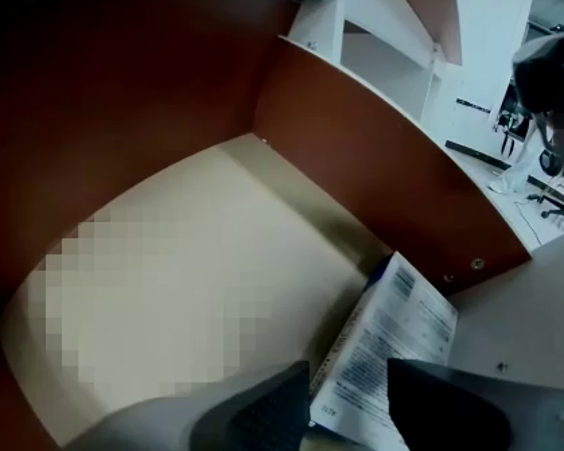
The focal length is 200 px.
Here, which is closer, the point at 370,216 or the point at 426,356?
the point at 426,356

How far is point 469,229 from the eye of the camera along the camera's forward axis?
0.117 m

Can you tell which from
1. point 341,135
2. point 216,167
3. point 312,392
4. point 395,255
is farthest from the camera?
point 216,167

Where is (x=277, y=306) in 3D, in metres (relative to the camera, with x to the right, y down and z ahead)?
(-0.004, 0.053, 0.130)

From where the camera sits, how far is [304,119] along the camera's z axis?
17.5 cm

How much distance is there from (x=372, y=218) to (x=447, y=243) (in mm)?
73

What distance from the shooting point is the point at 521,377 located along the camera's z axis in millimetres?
39

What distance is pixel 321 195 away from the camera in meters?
0.198

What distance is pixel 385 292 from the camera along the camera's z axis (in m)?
0.121

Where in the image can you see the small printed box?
[385, 346]

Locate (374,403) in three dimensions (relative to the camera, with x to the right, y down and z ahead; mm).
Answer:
(52, 113, 89)

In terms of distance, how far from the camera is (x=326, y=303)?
5.39 inches

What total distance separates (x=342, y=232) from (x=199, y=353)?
0.469ft

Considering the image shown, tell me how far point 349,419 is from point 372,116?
0.201m

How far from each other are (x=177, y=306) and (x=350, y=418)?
0.121 m

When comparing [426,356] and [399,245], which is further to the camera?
[399,245]

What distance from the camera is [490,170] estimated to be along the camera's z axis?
1505 millimetres

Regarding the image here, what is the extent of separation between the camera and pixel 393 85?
50.5cm
